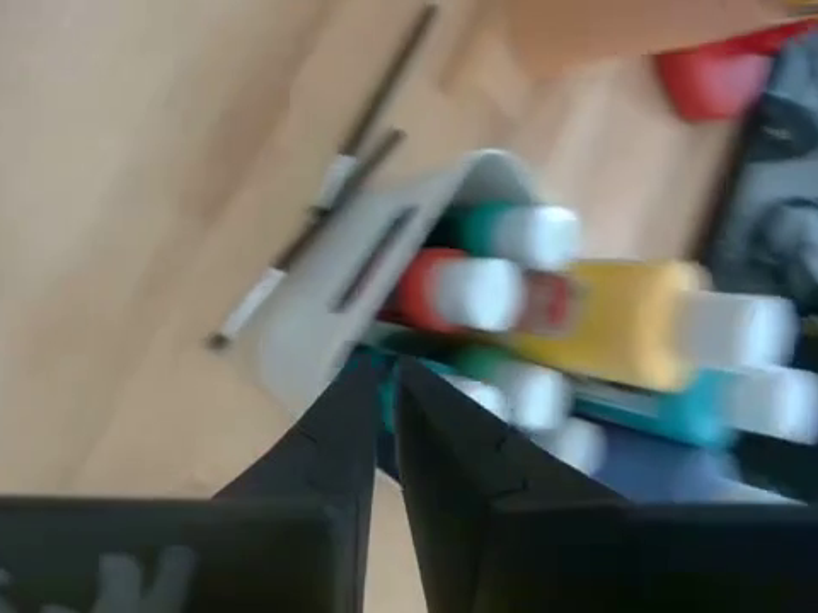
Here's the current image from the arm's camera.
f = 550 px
Query: How far apart are the jaw tips and the bottle cap at pixel x=777, y=397?
A: 862 millimeters B: 182 millimeters C: 396 millimeters D: 1879 millimeters
Result: B
